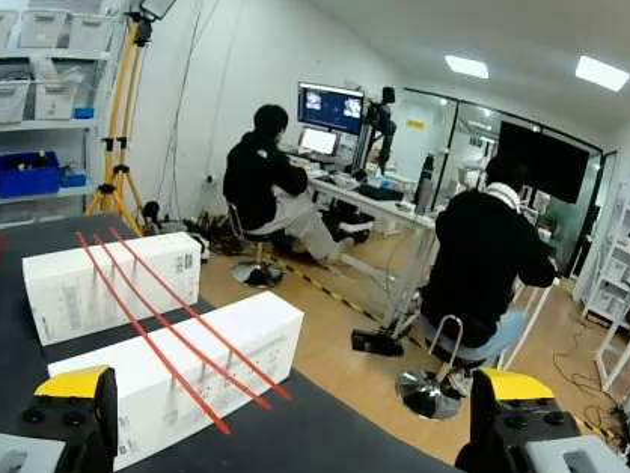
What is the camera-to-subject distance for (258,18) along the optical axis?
262.8 centimetres

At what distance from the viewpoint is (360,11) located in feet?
9.916

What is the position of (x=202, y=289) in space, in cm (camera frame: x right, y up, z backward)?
(-73.3, -35.2, -197.3)

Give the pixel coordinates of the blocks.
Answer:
(183, 372)

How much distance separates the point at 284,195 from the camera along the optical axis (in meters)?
1.997

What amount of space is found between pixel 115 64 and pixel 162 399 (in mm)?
1974

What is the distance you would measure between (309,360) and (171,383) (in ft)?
4.672

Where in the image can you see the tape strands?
(159, 321)

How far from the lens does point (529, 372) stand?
5.550 ft

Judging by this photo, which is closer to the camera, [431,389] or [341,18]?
[431,389]

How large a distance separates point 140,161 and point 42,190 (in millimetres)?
1074

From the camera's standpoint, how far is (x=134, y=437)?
20.9cm

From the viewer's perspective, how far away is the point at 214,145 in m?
2.856

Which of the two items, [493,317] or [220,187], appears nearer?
[493,317]

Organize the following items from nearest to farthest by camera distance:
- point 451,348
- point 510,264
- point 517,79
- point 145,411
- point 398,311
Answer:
point 145,411, point 510,264, point 451,348, point 398,311, point 517,79

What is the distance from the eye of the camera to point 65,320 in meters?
0.319

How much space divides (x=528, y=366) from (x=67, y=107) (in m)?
3.386

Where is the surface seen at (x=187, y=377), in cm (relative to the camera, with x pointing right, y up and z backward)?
(-11.0, -12.4, -24.3)

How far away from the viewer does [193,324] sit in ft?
0.978
